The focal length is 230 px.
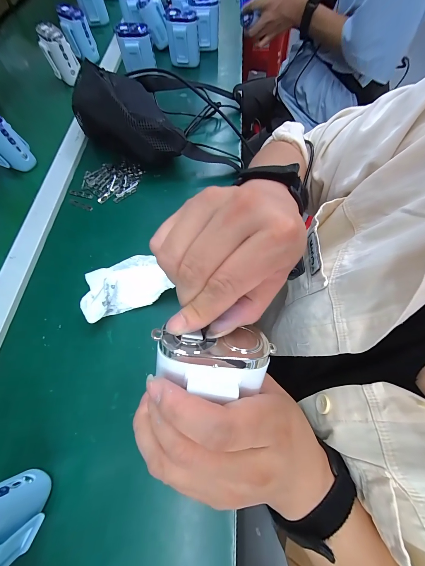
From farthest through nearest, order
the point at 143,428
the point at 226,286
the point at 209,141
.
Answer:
the point at 209,141
the point at 143,428
the point at 226,286

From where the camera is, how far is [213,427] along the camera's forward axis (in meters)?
0.105

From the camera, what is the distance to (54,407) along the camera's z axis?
25.6 centimetres

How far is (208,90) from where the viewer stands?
1.446 feet

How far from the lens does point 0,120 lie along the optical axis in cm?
35.1

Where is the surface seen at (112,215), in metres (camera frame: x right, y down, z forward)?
(-0.163, -0.110, 0.371)

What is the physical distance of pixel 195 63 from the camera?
0.535m

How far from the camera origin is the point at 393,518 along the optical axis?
0.443ft

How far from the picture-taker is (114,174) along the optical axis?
397 millimetres

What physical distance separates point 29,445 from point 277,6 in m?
0.913

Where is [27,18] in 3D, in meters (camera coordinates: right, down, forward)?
(-0.585, -0.838, 0.718)

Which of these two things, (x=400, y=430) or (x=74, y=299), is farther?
(x=74, y=299)

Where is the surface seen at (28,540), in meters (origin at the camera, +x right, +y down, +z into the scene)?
(-0.157, 0.220, 0.194)

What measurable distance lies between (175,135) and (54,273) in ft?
0.902

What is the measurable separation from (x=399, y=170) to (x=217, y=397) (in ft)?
0.701

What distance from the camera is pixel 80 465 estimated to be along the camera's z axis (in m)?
0.237

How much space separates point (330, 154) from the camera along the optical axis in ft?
0.795

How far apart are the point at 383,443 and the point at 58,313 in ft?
1.162

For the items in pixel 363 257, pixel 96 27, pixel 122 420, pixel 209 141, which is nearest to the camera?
pixel 363 257

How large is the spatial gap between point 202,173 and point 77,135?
0.269m

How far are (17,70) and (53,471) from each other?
105.8 cm

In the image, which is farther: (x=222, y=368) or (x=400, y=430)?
(x=400, y=430)

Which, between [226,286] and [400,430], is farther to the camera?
[400,430]
